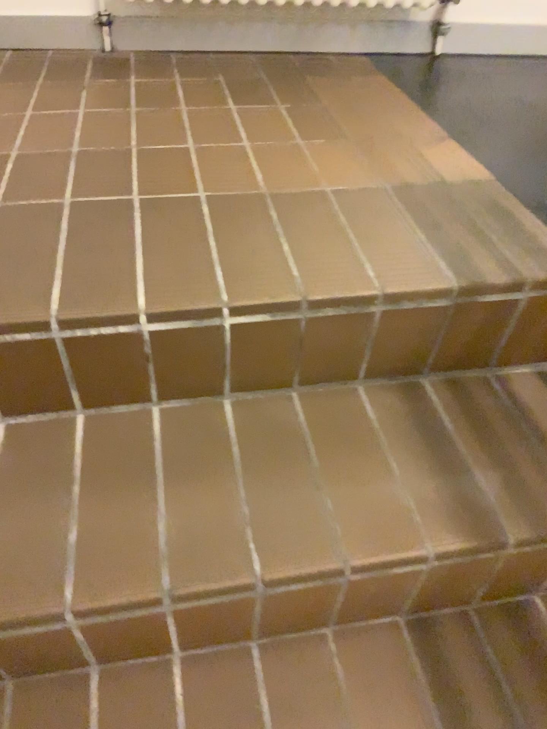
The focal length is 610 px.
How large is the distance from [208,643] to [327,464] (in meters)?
0.28

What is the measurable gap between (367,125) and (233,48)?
60 centimetres

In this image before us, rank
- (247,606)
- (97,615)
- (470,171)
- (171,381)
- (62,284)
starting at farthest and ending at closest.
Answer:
(470,171), (171,381), (62,284), (247,606), (97,615)

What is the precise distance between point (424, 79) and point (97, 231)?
1.01 m

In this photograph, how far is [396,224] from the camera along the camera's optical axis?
0.93 meters

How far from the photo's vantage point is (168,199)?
0.97 metres

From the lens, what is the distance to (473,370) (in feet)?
3.14

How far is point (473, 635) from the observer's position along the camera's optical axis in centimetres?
84

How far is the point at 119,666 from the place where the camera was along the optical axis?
0.79 m

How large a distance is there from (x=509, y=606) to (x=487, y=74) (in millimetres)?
1288

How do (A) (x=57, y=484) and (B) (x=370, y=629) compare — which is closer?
(A) (x=57, y=484)

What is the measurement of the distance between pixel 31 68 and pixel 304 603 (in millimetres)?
1377

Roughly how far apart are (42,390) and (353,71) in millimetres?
1154

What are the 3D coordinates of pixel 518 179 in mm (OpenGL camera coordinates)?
(436, 314, -1080)

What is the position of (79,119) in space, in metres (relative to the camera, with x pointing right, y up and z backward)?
(-0.39, 0.48, -1.22)

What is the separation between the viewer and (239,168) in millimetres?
1079

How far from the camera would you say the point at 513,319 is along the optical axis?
0.88 meters

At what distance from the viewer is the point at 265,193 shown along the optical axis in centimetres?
100

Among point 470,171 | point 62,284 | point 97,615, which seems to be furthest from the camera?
point 470,171

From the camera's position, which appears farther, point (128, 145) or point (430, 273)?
point (128, 145)

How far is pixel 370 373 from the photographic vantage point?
3.08 ft

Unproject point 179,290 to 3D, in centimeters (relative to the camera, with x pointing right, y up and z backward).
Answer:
(-12, 9, -79)

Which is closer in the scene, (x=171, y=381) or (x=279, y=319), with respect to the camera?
(x=279, y=319)
